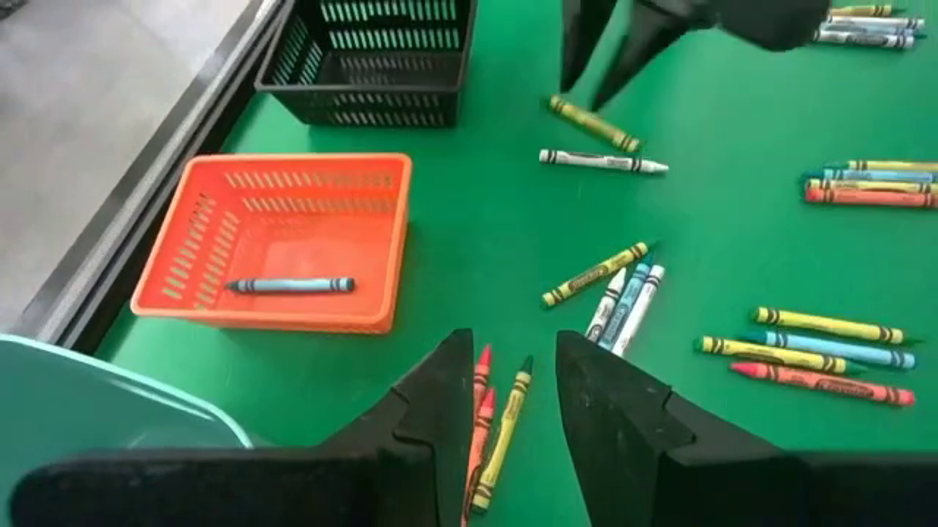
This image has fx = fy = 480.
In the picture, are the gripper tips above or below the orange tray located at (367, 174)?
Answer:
below
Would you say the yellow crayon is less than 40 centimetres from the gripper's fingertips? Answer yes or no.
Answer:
yes
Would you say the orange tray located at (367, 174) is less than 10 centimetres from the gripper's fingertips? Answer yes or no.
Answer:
no
